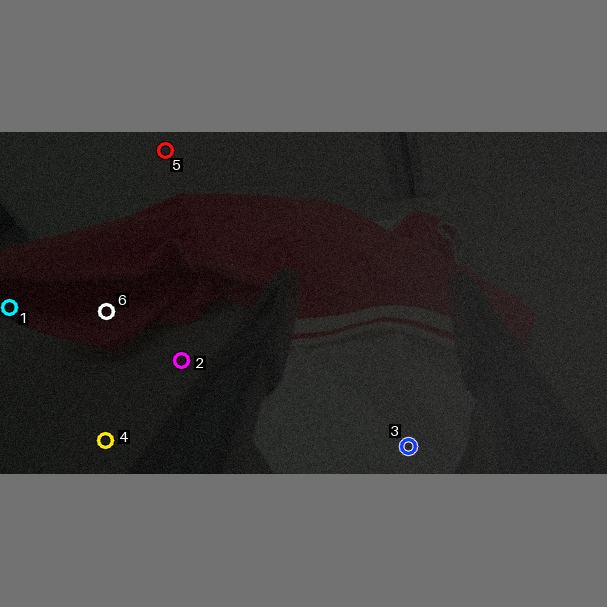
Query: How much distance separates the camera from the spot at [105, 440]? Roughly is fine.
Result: 0.26 metres
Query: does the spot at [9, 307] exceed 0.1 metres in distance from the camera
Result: yep
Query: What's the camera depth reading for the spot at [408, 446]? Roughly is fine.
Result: 0.18 metres
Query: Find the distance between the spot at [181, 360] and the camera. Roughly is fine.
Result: 0.29 metres
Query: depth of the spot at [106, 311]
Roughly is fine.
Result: 0.31 metres
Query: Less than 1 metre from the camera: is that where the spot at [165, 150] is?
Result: yep
